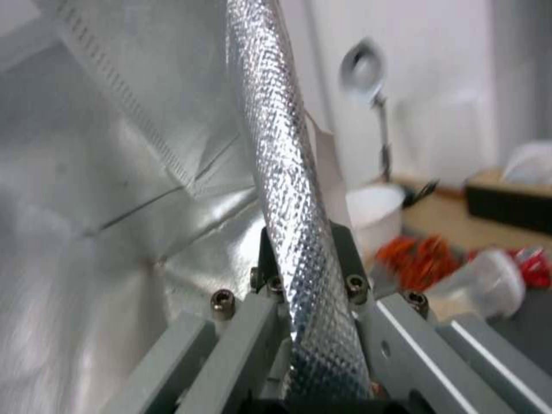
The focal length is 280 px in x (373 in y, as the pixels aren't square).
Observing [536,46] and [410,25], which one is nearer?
[536,46]

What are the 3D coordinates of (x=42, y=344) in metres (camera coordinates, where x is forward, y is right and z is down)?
(0.204, -0.174, 0.075)

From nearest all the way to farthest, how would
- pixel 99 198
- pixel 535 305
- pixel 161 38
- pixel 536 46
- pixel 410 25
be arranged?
1. pixel 161 38
2. pixel 99 198
3. pixel 535 305
4. pixel 536 46
5. pixel 410 25

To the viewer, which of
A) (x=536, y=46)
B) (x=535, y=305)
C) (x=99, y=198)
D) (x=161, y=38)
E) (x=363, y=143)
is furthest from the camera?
(x=363, y=143)

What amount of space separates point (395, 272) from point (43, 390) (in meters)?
0.647

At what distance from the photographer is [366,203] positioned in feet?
2.910

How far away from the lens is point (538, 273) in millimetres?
498

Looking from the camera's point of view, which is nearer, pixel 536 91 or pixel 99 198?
pixel 99 198

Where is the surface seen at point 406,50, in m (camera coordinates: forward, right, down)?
(0.889, 0.415, -0.382)

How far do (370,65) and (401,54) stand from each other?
10.09 inches

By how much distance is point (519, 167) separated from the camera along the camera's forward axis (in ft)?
2.068

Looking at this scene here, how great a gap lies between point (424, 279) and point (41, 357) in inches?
25.11

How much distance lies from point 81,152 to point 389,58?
0.990 meters

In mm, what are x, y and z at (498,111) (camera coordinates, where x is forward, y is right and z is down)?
(727, 583, -193)

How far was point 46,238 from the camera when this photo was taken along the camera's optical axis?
0.221 meters

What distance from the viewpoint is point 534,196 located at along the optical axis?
59.7cm

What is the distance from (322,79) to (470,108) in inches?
30.94

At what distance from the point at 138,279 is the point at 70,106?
12.7cm

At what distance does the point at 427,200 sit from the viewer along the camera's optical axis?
0.916m

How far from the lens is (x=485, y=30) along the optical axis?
0.680 m

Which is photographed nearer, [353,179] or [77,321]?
[77,321]

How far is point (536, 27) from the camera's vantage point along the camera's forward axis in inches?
27.64

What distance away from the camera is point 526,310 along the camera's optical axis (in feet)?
1.559
